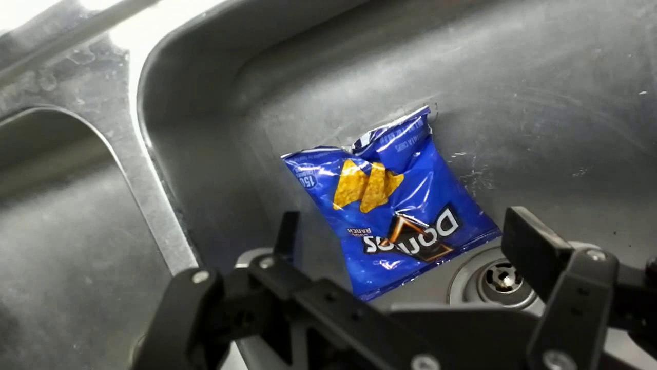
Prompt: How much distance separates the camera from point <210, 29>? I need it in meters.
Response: 0.212 meters

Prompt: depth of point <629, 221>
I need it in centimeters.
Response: 29.3 centimeters

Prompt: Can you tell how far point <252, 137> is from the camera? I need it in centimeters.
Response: 32.4 centimeters

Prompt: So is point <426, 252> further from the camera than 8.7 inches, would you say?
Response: yes

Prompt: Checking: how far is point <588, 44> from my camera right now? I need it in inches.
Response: 10.5 inches

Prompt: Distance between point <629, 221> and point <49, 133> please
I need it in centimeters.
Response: 45.7 centimeters

